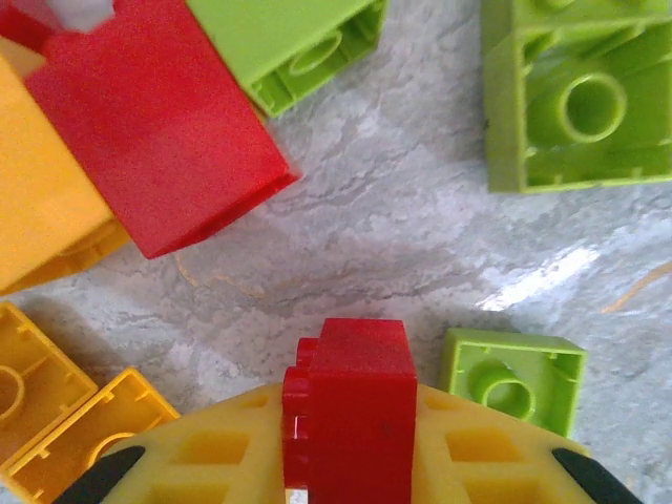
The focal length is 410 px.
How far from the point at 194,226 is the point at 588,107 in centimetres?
8.3

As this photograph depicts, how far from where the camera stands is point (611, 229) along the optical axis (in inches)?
4.20

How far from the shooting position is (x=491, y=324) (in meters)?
0.110

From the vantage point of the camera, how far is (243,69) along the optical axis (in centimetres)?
7.2

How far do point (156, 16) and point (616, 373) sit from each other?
137 millimetres

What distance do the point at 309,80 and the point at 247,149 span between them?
0.116 ft

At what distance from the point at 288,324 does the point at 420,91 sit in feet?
0.225

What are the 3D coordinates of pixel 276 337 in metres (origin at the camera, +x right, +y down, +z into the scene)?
(-0.017, 0.023, 0.110)

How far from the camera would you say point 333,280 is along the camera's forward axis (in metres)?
0.108

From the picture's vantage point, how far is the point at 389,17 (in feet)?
0.325

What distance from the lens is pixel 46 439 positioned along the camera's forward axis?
88mm

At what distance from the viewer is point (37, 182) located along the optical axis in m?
0.073

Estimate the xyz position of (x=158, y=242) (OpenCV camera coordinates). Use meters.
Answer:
(-0.034, -0.002, 0.076)

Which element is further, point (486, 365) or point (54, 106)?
point (486, 365)

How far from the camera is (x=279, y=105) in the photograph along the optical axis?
3.87 inches

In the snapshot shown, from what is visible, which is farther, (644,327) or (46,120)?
(644,327)

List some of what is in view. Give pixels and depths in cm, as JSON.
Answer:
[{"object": "small red brick", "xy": [351, 399], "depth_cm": 6.9}, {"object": "marble table", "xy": [398, 242], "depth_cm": 10.7}, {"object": "larger red brick", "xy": [158, 137], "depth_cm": 7.2}]
